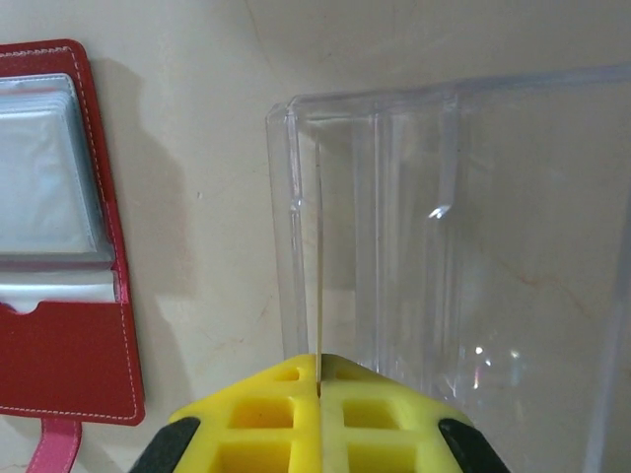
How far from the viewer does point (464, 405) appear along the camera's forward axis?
151 mm

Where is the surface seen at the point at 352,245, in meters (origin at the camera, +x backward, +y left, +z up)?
(-0.142, -0.014, -0.003)

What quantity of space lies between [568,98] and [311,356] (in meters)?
0.109

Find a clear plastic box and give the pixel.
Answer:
[463,246]

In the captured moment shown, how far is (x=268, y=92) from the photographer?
5.21 inches

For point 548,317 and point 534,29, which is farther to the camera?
point 548,317

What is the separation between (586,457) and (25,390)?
24.3 cm

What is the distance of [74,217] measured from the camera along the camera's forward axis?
144 mm

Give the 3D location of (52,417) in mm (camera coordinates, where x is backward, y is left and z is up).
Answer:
(-179, 122, -84)

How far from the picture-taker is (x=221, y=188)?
0.145 meters

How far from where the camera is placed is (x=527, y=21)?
0.114 m

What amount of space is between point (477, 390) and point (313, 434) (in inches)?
4.49

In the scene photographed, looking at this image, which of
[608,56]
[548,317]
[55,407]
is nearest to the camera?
[608,56]

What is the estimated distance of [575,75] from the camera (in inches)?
4.56

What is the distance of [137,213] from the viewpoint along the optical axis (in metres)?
0.153

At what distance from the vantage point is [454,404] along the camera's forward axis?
152 mm

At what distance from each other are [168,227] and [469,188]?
0.113 meters
